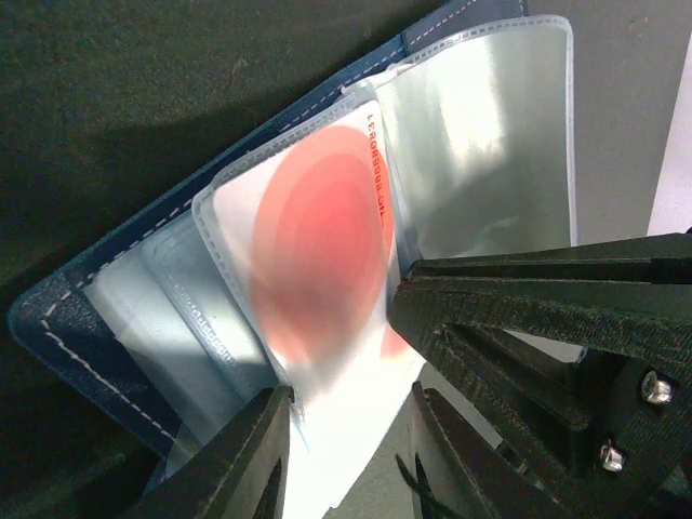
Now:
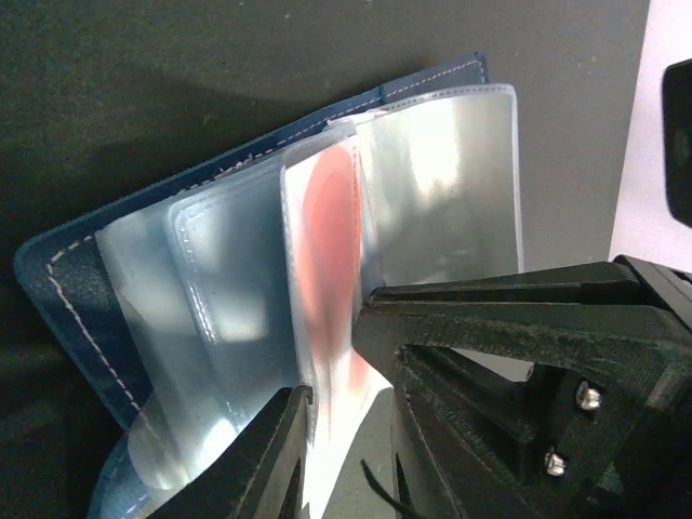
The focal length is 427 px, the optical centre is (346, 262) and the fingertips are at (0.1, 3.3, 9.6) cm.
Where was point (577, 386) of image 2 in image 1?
[643, 376]
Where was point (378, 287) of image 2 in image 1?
[417, 260]
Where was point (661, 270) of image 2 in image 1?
out of view
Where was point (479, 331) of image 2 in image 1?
[529, 312]
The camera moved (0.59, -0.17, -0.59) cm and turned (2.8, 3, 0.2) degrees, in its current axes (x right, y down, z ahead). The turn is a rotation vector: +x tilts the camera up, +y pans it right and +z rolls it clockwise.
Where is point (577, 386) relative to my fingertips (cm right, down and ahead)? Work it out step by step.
Match in image 1: (643, 376)
Lens distortion: small
Without the rotation = (643, 376) rotated by (-2.8, -3, -0.2) degrees = (615, 393)
Parallax in x = 615 - 577 = 38 px
Pixels from centre = 615 - 346 = 269 px
Depth = (focal length * move right - pixels from centre * move ahead) / parallax = (427 * 0.59 - 269 * (-0.59)) / 38 = (251.93 - (-158.71)) / 38 = 410.64 / 38 = 10.8 cm
Right of the camera = (x - centre x) * depth / focal length = (577 - 346) * 10.8 / 427 = 5.8 cm
Down from the camera = (y - centre y) * depth / focal length = (386 - 262) * 10.8 / 427 = 3.1 cm
Offset = (right, down, depth) - fingertips = (5.8, 3.1, 10.8) - (0.1, 3.3, 9.6) = (5.7, -0.2, 1.2) cm
Between the fingers? no
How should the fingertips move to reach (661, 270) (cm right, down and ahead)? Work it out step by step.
Match in image 1: out of view, so can't triangulate
Estimated depth ≈ 12.7 cm
Right of the camera = (x - centre x) * depth / focal length = (661 - 346) * 12.7 / 427 = 9.4 cm
Down from the camera = (y - centre y) * depth / focal length = (270 - 262) * 12.7 / 427 = 0.2 cm
Offset = (right, down, depth) - fingertips = (9.4, 0.2, 12.7) - (0.1, 3.3, 9.6) = (9.3, -3.1, 3.1) cm
Between the fingers? no
